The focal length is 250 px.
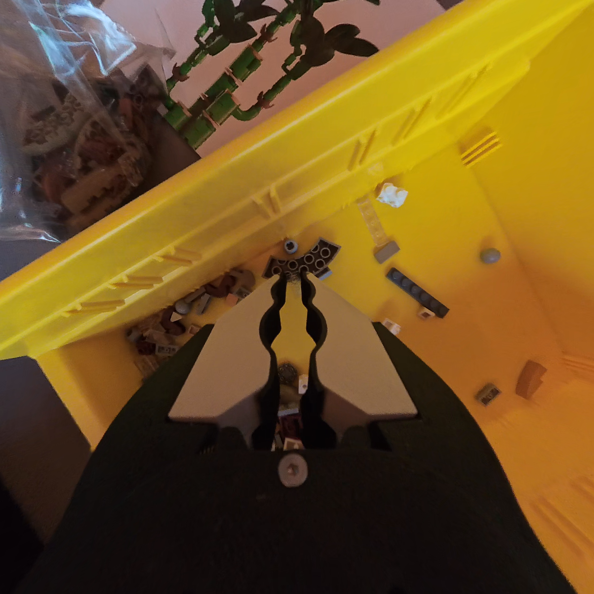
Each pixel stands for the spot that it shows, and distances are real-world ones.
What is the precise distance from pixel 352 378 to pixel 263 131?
77mm

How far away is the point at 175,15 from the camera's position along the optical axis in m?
0.163

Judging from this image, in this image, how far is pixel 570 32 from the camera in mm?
97

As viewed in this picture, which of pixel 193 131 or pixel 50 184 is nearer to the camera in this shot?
pixel 50 184

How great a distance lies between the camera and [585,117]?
10.6 centimetres

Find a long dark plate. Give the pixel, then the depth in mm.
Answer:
[418, 297], 169 mm

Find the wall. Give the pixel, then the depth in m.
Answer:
(167, 272), 0.124 m

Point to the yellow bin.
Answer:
[225,205]

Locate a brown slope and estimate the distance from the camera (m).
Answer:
(530,379), 0.167 m

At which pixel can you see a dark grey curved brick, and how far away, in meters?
[307,257], 0.168 meters

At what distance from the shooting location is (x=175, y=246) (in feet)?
0.332

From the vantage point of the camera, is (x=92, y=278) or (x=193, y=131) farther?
(x=193, y=131)

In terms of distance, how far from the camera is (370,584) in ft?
0.123

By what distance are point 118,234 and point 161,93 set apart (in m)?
0.149

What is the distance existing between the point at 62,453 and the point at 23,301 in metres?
0.180

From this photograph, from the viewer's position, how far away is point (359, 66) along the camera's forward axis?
70 mm

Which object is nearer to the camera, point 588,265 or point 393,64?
point 393,64

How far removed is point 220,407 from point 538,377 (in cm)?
20.8

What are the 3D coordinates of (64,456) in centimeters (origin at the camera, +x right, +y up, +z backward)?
(-17.8, -12.2, -19.1)

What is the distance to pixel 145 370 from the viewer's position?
17.2cm

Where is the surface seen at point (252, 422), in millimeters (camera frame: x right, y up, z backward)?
(-13, -36, -71)

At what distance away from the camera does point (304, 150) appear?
0.282 ft
